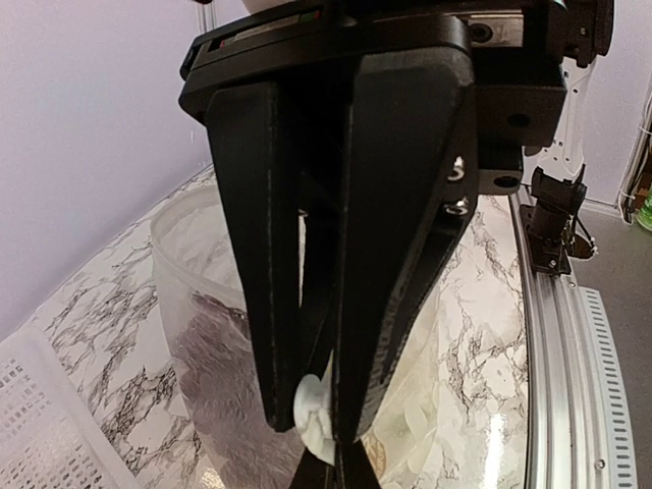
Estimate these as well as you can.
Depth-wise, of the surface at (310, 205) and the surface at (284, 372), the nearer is the surface at (284, 372).
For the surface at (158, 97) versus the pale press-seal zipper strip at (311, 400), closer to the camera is the pale press-seal zipper strip at (311, 400).
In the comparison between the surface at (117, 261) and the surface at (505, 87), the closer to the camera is the surface at (505, 87).
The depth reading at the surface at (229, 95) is 7.0 centimeters.
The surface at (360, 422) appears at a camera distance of 6.7 centimeters.
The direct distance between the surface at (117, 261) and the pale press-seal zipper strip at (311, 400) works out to 57.8 centimeters.
